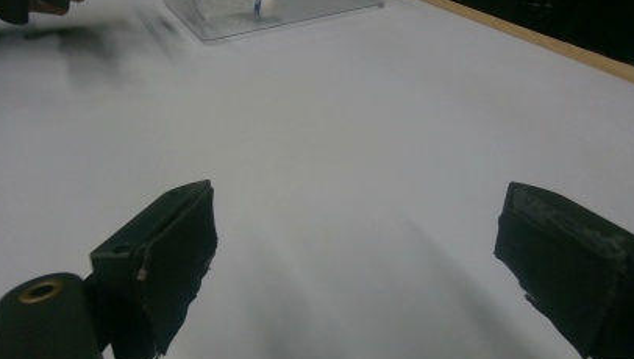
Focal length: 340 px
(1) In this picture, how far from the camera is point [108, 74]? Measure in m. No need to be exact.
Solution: Approximately 0.31 m.
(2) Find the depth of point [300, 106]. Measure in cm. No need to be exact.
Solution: 28 cm.
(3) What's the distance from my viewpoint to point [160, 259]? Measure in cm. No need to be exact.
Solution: Looks like 6 cm.
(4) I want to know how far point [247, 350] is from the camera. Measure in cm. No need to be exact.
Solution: It's about 14 cm away.
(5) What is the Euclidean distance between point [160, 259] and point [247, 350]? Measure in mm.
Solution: Estimated: 96 mm.
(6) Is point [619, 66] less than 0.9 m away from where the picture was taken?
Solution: yes
